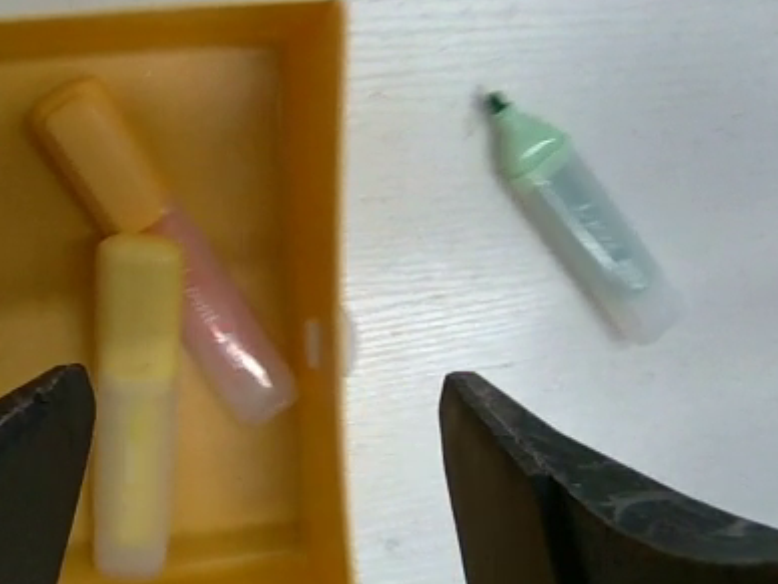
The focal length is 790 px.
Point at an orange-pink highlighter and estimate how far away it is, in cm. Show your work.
Location: (77, 121)
Edge pixels: (56, 91), (273, 415)
Span in pixels = sqrt((273 - 56)**2 + (415 - 91)**2) = 390 px
Real span ~ 11.5 cm
Distance = focal length * real span / span in pixels = 790 * 11.5 / 390 = 23.3 cm
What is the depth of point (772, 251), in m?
0.28
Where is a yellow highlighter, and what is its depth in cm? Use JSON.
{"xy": [139, 265], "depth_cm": 21.6}
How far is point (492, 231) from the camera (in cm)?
26.6
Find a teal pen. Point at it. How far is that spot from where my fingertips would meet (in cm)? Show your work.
Where the fingertips would meet: at (263, 387), depth ~ 14.9 cm
Teal pen: at (558, 191), depth ~ 26.2 cm
Ahead = object depth - fingertip depth = 26.2 - 14.9 = 11.3 cm
Right of the fingertips ~ 9.4 cm
Down from the fingertips ~ -5.2 cm
Total distance = sqrt(ahead**2 + right**2 + down**2) = sqrt(11.3**2 + 9.4**2 + (-5.2)**2) = 15.6 cm
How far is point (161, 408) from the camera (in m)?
0.23
